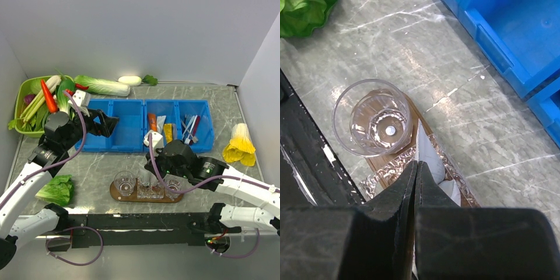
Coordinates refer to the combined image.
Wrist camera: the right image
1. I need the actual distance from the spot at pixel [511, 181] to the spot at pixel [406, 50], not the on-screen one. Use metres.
About 0.259 m.
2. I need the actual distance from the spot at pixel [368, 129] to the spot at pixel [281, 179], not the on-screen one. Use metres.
About 0.171 m.
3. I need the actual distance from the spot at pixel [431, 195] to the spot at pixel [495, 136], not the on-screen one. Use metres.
About 0.271 m.
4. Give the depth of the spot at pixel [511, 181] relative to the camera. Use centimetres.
About 32.8 cm.
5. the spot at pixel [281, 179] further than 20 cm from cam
Yep.
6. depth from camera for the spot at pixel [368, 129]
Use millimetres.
About 320 mm.
